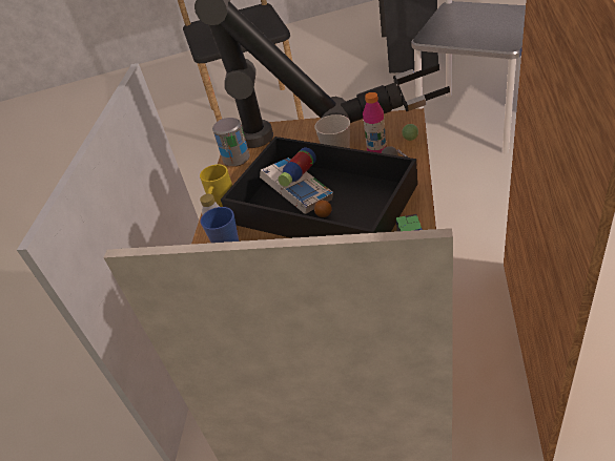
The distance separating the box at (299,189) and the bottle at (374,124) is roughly 0.26 m.
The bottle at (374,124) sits 1.48 m from the camera.
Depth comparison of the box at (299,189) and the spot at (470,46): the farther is the spot at (470,46).
